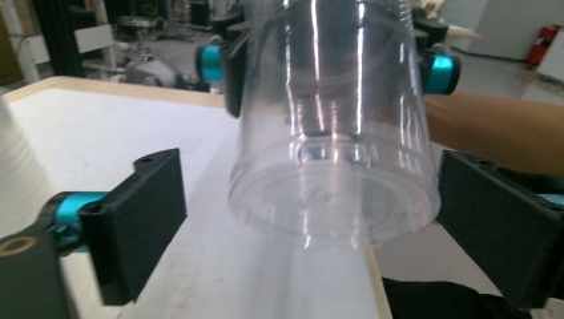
Query: How far away does point (x=194, y=227) sit from the point where this was shot?
Result: approx. 10.6 in
Query: How far away does point (x=200, y=37) sit from the point where this was shot?
Result: approx. 159.6 in
Query: How far away does point (x=226, y=157) sit from the point where this was shot?
Result: approx. 15.1 in
Query: How far away does point (x=107, y=93) sit from the point where this was shot?
Result: approx. 21.3 in
Query: How far away does point (x=9, y=181) sit from the point where this was shot?
Result: approx. 4.8 in
Query: How far away does point (x=323, y=57) sit from the point where this was shot?
Result: approx. 3.6 in
Query: Any idea how far point (x=200, y=37) is from point (x=176, y=33)?
Result: approx. 12.8 in
